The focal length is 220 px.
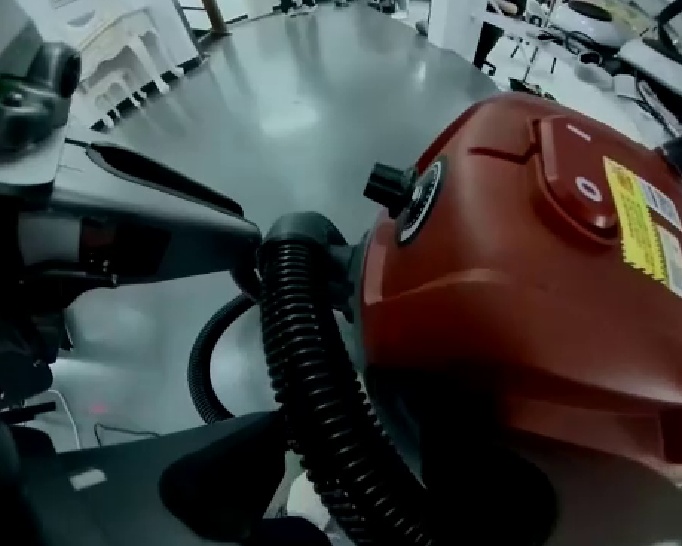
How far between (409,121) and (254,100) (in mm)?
736

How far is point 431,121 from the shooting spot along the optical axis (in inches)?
27.43

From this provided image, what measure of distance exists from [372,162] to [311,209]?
23.2cm

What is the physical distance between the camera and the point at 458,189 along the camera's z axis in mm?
73

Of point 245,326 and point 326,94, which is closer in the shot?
point 245,326

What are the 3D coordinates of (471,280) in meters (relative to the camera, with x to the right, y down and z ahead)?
(0.043, 0.002, 0.067)

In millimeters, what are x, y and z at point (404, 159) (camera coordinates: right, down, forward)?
(185, -340, 627)

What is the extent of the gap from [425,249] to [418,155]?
2.217ft

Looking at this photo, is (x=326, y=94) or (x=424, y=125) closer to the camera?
(x=424, y=125)

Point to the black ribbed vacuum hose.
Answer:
(324,406)

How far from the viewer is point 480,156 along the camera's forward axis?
0.07 meters

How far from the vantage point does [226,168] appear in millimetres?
726

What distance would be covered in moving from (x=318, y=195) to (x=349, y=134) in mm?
281

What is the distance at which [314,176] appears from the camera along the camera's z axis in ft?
2.10

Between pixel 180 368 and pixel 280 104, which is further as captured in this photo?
pixel 280 104

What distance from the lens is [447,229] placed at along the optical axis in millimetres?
85

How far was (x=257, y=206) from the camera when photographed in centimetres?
62.8

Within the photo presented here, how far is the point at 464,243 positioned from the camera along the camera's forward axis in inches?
3.07
